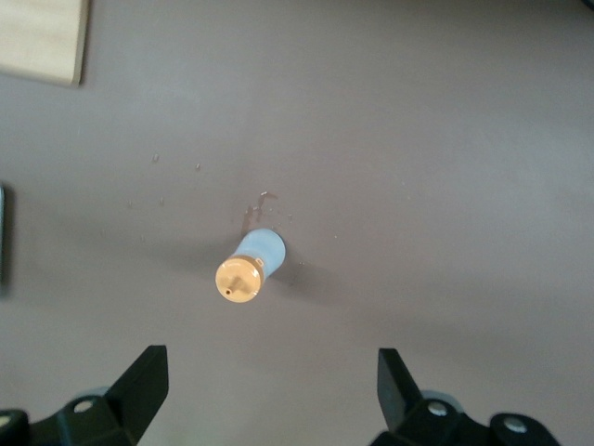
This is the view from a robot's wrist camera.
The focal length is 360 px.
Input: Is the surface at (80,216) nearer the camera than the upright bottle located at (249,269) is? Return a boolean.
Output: False
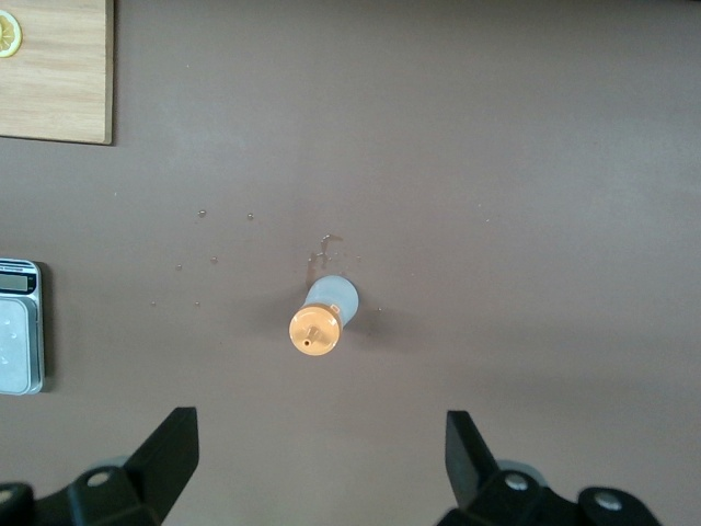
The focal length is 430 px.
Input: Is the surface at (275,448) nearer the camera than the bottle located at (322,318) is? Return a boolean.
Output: False
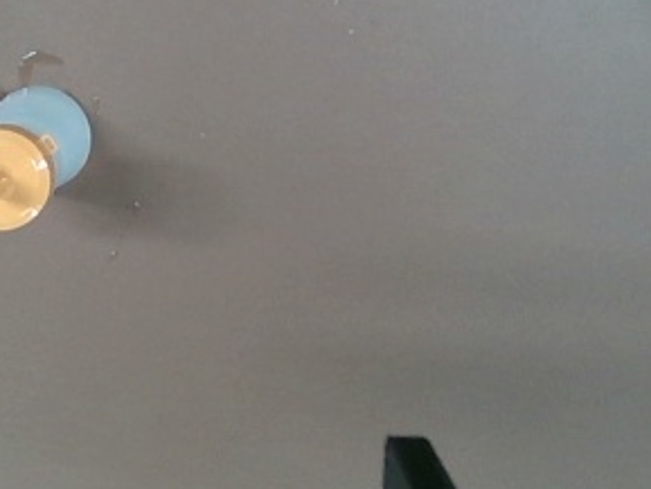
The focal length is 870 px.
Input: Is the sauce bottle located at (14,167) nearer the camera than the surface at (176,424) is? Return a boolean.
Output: True
